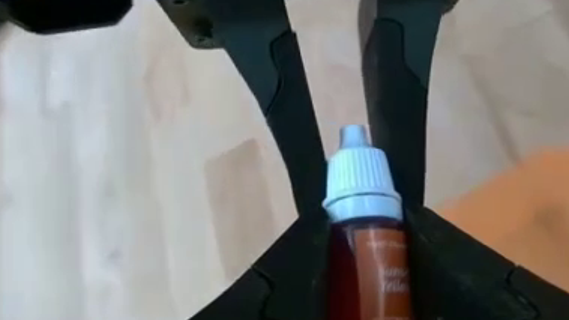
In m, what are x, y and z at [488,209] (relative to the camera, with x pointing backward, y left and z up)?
(-0.219, -0.094, -0.023)

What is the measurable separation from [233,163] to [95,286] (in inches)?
6.15

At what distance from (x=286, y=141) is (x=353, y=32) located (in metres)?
0.18

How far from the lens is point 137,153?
14.57 inches

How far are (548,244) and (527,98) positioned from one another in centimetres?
6.6

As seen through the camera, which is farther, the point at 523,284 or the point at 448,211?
the point at 448,211

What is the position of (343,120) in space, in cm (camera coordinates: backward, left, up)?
(-27.0, -3.3, 2.2)

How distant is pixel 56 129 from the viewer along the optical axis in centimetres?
43.9

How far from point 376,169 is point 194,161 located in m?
0.25

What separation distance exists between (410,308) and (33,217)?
427 mm

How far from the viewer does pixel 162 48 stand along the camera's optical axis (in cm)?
37.0

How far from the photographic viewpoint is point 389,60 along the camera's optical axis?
105mm

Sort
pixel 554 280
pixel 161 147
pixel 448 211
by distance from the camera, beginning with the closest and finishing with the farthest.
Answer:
pixel 554 280, pixel 448 211, pixel 161 147

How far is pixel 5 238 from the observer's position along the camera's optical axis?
0.46m

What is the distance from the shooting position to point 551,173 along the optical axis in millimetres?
205

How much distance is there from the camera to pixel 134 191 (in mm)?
366

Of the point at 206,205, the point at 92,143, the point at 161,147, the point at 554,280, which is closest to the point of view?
the point at 554,280

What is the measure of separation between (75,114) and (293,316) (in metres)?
0.41

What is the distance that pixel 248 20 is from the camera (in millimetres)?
106

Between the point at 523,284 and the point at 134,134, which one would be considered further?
the point at 134,134

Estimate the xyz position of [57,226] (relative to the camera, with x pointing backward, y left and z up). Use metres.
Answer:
(-0.416, 0.186, -0.054)

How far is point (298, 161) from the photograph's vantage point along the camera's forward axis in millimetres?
109

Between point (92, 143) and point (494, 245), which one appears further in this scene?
point (92, 143)
